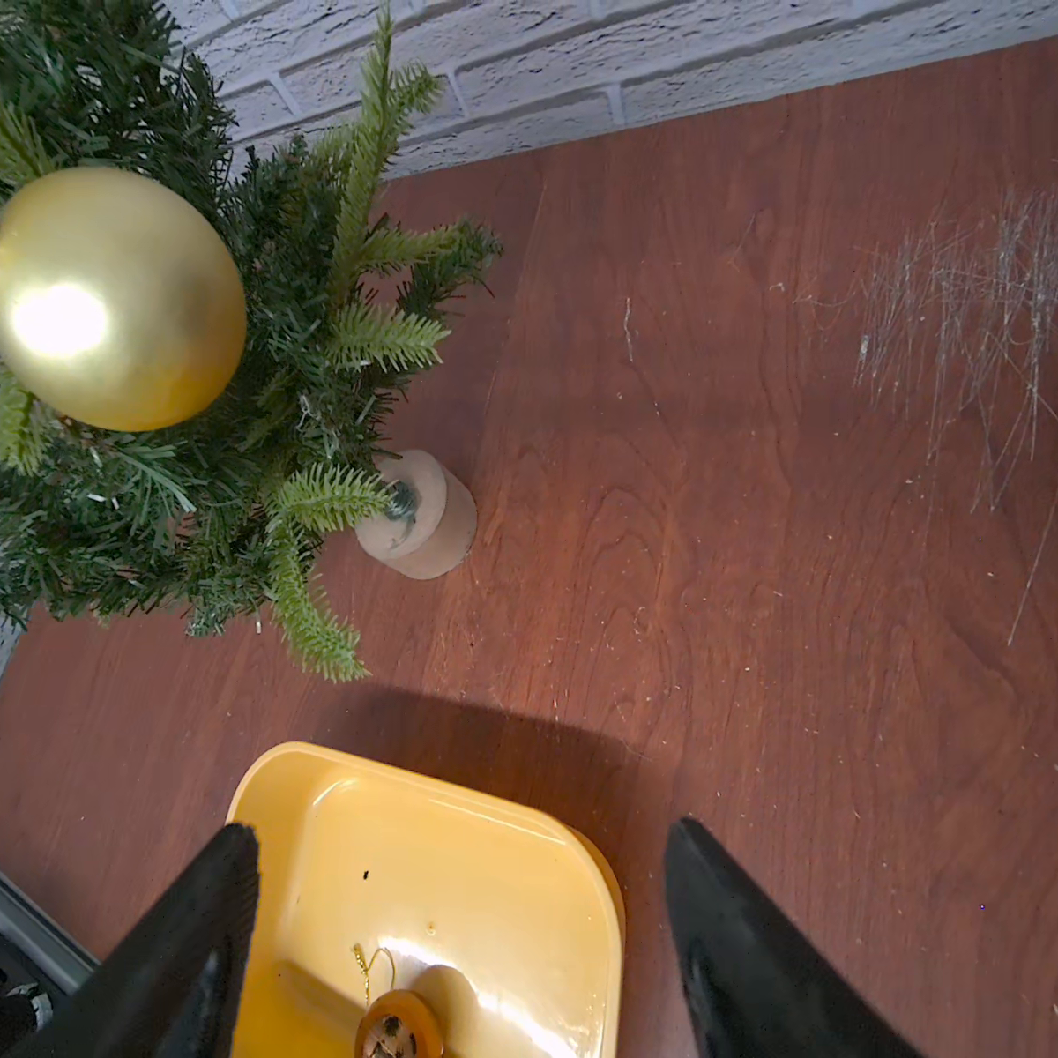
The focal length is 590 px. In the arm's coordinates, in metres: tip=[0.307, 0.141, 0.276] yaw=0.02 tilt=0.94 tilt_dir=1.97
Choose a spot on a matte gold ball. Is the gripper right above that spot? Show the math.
Matte gold ball: pixel (112, 292)
Going straight down, the gripper lands at: (693, 808)
Offset right in the picture ≈ -0.066 m
Offset up in the picture ≈ 0.100 m
Picture right, in the arm's axes = (cos(yaw), sin(yaw)) = (cos(0.02), sin(0.02)) = (1.000, 0.020)
Picture up, in the arm's axes = (-sin(yaw), cos(yaw)) = (-0.020, 1.000)
Move = offset right × picture right + offset up × picture up = -0.066 × (1.000, 0.020) + 0.100 × (-0.020, 1.000) = (-0.068, 0.099) m
New position = tip + move = (0.307, 0.141) + (-0.068, 0.099) = (0.239, 0.240) m
Distance to move = √((-0.068)² + 0.099²) = 0.120 m
Lined up (within 0.02 m)? 0.120 ≥ 0.02, so no
